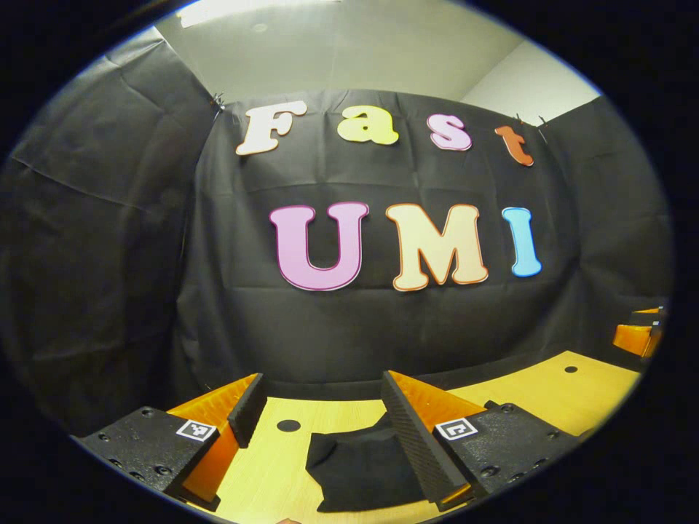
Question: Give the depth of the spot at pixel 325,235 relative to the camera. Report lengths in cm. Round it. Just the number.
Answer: 67

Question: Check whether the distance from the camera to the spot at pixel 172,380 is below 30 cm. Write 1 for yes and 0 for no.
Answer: 0

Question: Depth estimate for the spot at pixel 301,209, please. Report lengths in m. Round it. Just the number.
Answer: 0.68

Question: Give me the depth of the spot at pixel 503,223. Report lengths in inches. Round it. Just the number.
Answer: 26

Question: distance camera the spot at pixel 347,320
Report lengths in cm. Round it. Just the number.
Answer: 65

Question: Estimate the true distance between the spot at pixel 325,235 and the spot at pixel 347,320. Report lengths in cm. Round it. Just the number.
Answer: 29

